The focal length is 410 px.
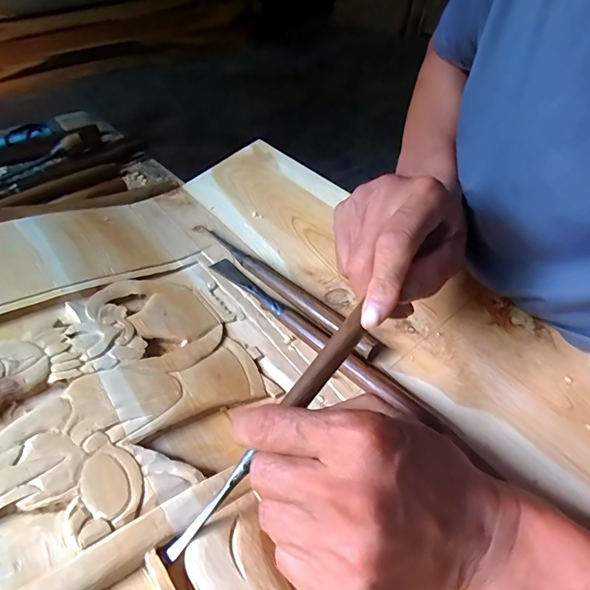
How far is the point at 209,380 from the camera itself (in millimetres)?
294

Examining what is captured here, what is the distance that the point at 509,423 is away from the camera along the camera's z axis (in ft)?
0.90

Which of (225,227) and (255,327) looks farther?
(225,227)

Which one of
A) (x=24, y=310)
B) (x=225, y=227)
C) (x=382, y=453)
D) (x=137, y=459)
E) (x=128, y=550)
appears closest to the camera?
(x=382, y=453)

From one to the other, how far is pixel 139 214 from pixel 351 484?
1.315 ft

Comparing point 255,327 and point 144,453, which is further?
point 255,327

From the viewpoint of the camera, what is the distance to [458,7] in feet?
1.14

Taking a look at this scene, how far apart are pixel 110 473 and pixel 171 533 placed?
0.159 feet

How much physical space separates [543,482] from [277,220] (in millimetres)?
328

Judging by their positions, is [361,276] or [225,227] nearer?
[361,276]

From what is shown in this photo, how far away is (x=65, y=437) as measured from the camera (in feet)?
0.79

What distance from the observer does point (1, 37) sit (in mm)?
2158

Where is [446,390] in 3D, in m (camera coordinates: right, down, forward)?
(0.110, 0.069, 0.298)

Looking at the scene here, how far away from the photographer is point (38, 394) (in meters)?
0.27

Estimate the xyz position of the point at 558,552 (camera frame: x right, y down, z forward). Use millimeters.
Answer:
(116, 114, 182)

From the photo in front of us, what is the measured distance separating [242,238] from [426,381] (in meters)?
0.24

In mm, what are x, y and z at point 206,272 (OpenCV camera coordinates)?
(-86, -22, 400)

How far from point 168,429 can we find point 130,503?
0.160ft

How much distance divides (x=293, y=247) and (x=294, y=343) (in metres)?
0.12

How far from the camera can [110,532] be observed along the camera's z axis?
20.6cm

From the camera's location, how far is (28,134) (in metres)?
0.69

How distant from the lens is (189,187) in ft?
1.70

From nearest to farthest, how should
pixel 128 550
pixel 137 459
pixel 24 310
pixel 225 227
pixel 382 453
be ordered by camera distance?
1. pixel 382 453
2. pixel 128 550
3. pixel 137 459
4. pixel 24 310
5. pixel 225 227
